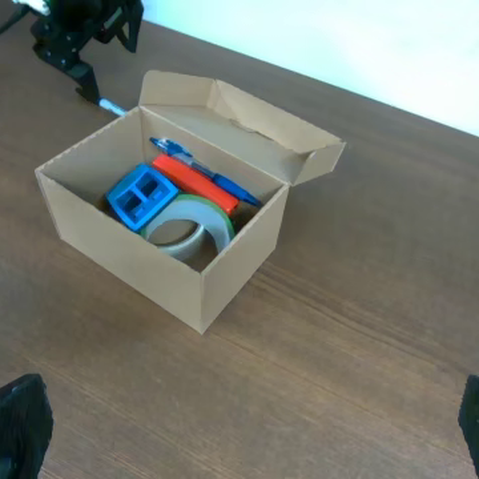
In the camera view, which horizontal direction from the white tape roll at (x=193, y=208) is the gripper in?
right
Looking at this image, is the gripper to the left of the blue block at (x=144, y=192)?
no
